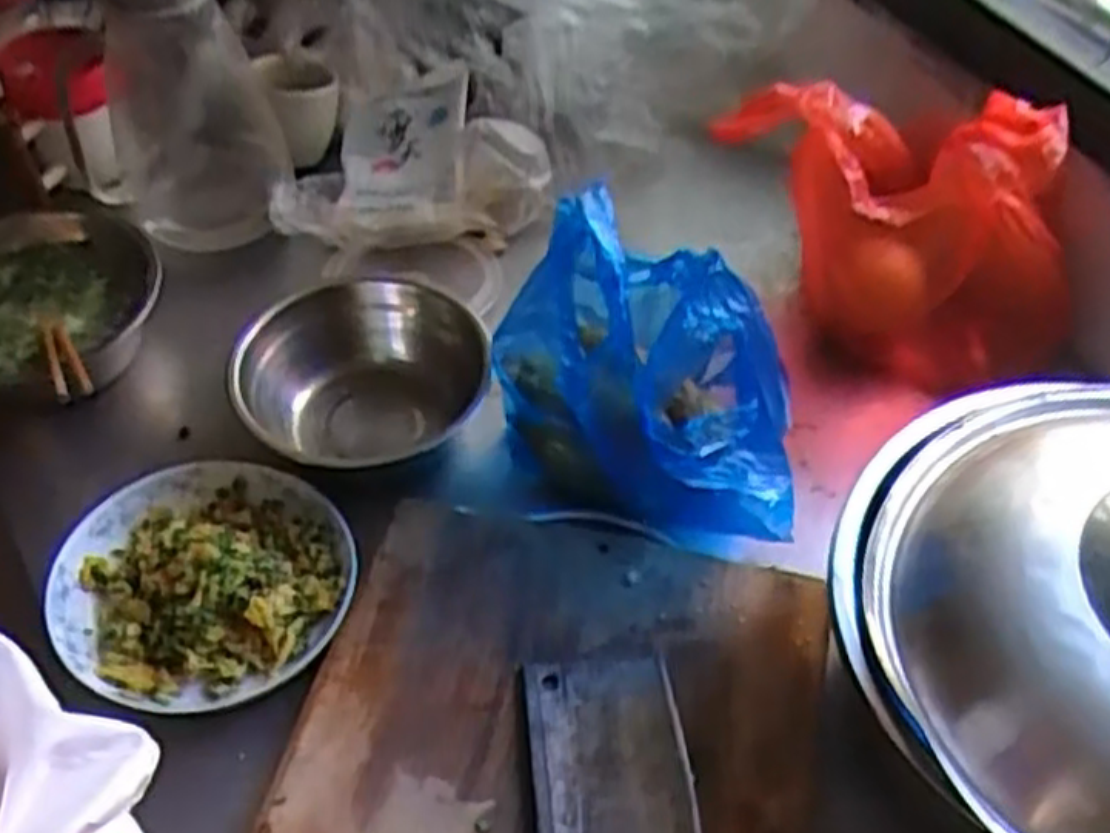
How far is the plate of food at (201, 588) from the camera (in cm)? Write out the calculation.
Endpoints: (46, 586), (356, 586)
True span ~ 20.5 cm
Span in pixels = 356 - 46 = 310 px
Focal length ~ 1060 px
Distance from the camera = focal length * true span / span in pixels = 1060 * 20.5 / 310 = 70.1 cm
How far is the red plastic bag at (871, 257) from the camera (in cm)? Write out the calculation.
Endpoints: (710, 133), (1068, 133)
True span ~ 27.8 cm
Span in pixels = 1068 - 710 = 358 px
Distance from the camera = focal length * true span / span in pixels = 1060 * 27.8 / 358 = 82.3 cm
